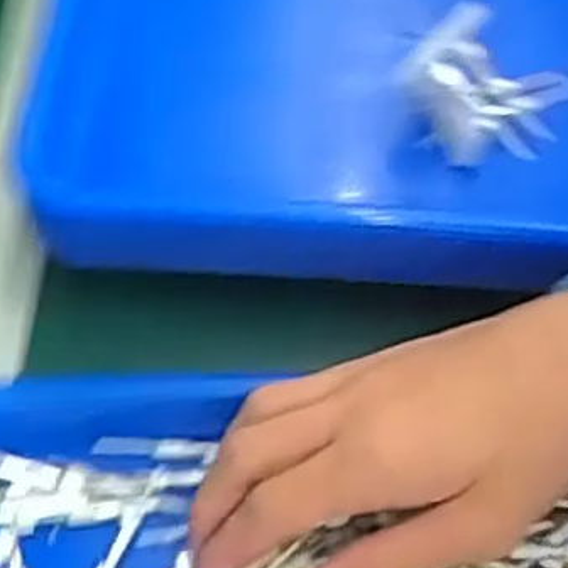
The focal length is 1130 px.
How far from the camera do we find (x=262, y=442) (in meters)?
0.406

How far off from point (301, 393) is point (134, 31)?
8.13 inches

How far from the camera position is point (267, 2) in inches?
21.50

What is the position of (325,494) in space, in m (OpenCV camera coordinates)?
(0.014, 0.072, 0.388)

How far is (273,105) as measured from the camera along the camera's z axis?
0.505m

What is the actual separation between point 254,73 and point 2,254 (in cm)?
14.3

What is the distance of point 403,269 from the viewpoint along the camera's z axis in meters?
0.471

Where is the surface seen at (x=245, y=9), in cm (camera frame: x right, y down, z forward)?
(-1.8, -13.2, 54.1)

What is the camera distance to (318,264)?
47.2cm

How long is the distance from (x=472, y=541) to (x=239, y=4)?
0.287 m

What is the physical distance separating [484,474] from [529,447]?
17 mm

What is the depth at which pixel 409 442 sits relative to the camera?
38.1cm

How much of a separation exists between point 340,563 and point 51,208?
0.599ft

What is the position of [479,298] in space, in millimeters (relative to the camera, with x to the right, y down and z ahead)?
(82, 6, 483)

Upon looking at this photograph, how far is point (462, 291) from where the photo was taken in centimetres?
48.0

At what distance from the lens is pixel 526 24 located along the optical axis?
1.798 ft

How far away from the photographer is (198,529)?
0.418m
